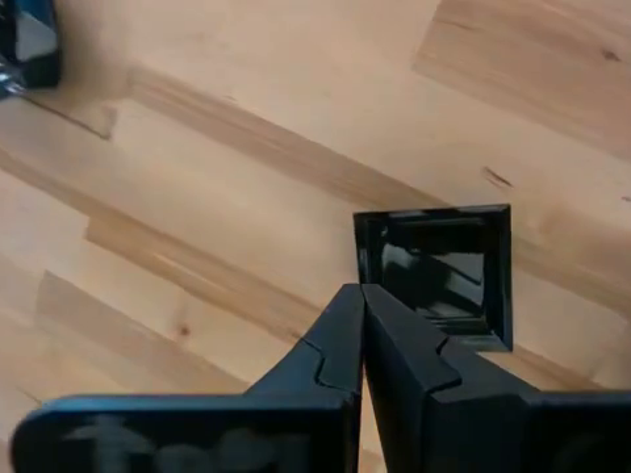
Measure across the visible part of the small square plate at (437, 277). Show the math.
Actual size ≈ 6.7 cm
Edge pixels: (359, 280), (510, 278)
Size in pixels = √((510 − 359)² + (280 − 278)²) = 151 px
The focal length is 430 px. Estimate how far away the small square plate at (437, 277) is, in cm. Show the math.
Depth = focal length × actual size ÷ size in pixels = 430 × 6.7 ÷ 151 = 19.1 cm
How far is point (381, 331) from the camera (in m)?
0.085
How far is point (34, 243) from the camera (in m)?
0.249
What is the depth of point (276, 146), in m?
0.202
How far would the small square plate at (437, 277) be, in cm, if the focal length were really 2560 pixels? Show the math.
Depth = focal length × actual size ÷ size in pixels = 2560 × 6.7 ÷ 151 = 113.6 cm
